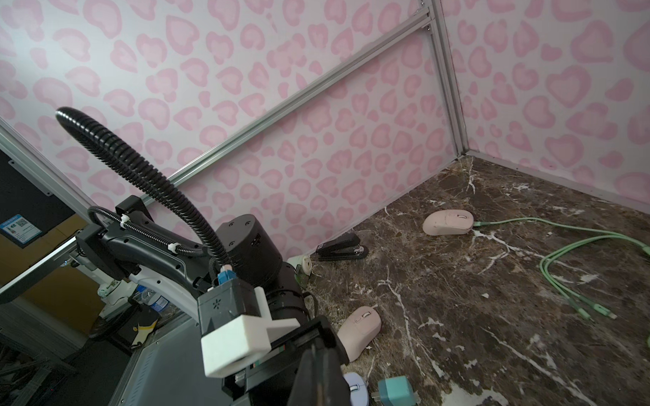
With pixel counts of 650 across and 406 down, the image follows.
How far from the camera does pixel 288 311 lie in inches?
9.67

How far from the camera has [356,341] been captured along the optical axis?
460mm

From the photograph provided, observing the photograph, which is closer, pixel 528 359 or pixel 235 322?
pixel 235 322

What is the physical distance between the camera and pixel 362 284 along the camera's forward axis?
23.02 inches

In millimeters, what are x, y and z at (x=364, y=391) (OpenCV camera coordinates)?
(65, 290, 401)

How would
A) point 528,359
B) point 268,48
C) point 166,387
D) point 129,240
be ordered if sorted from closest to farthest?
1. point 129,240
2. point 528,359
3. point 268,48
4. point 166,387

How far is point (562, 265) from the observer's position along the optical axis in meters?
0.423

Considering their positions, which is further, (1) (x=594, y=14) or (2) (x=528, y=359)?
(1) (x=594, y=14)

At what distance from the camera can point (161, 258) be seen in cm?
31.1

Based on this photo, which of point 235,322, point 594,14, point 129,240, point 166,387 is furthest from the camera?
point 166,387

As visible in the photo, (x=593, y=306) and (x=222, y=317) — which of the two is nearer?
(x=222, y=317)

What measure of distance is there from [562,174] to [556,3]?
1.076 feet

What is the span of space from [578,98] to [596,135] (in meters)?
0.075

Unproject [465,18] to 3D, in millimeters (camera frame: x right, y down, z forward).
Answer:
(335, -411, 579)

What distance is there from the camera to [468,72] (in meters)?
0.654

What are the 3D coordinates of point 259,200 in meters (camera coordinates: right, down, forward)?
(-0.207, -0.006, 0.748)

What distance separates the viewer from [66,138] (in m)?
0.557

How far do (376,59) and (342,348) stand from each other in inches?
26.50

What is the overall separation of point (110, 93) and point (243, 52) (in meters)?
0.330

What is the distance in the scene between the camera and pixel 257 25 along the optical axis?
0.570 meters

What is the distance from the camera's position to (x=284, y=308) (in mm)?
247

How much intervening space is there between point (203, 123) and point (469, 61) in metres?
0.712
